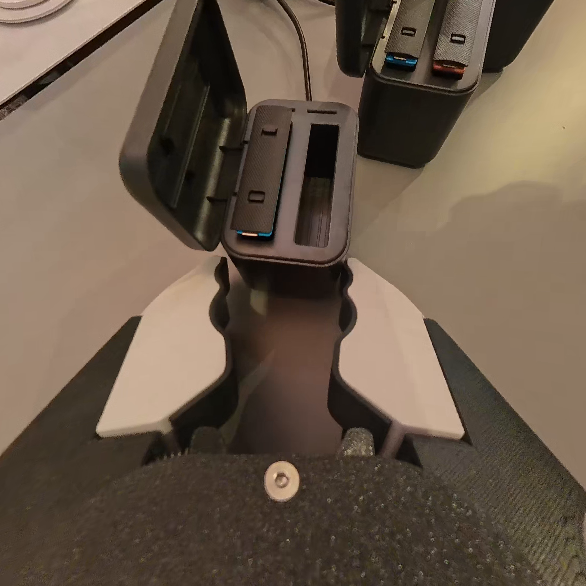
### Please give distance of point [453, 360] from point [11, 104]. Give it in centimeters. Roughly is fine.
31

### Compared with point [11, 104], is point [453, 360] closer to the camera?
Yes.

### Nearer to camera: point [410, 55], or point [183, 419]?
point [183, 419]

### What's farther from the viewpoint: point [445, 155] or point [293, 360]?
point [445, 155]

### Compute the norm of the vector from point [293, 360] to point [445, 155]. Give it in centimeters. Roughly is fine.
15

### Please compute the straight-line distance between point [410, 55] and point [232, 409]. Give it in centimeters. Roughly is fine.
15

